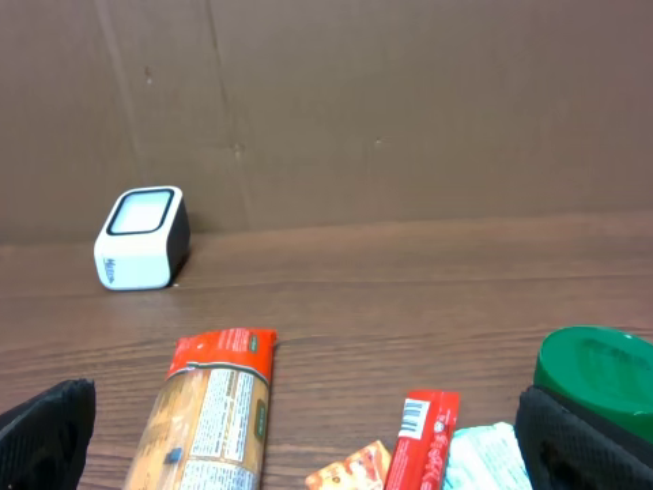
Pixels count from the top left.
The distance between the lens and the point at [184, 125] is sixty centimetres.
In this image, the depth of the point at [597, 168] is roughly fifty-eight centimetres.
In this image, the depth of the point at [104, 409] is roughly thirty-five centimetres.
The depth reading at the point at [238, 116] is fifty-nine centimetres.
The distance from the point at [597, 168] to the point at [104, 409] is sixty-three centimetres.
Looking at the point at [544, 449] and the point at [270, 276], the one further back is the point at [270, 276].
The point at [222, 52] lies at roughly fifty-five centimetres from the camera.
